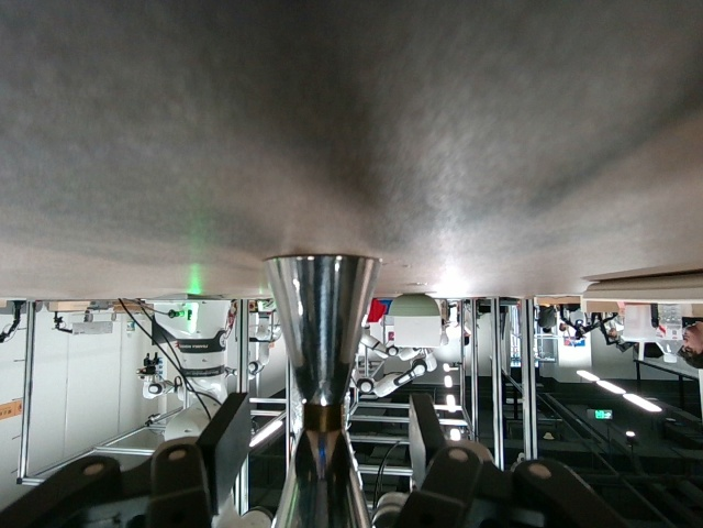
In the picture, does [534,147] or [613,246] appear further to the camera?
[613,246]

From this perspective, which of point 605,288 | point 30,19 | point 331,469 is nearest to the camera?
point 30,19

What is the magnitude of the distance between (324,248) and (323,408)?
5.2cm

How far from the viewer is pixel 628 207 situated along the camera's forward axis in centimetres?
8.3

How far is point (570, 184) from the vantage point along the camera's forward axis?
6.7 centimetres

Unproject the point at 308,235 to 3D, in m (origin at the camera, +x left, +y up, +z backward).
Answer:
(0.012, 0.008, -0.110)

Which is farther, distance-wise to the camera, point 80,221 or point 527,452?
point 527,452

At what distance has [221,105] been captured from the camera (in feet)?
0.135

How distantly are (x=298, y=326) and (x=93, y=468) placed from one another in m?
0.065

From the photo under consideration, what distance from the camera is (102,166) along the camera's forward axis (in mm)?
57

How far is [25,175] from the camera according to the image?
6.1cm

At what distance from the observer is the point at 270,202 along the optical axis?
0.253 feet

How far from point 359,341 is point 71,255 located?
107mm

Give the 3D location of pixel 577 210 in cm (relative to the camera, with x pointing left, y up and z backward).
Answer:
(-4.5, 1.2, -8.6)

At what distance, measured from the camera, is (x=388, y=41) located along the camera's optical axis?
3.2cm

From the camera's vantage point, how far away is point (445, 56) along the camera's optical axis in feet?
0.111

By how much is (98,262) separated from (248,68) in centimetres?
17.3

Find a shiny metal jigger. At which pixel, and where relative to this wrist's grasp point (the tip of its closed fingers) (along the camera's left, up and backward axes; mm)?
(323, 320), offset (0, 46, 29)
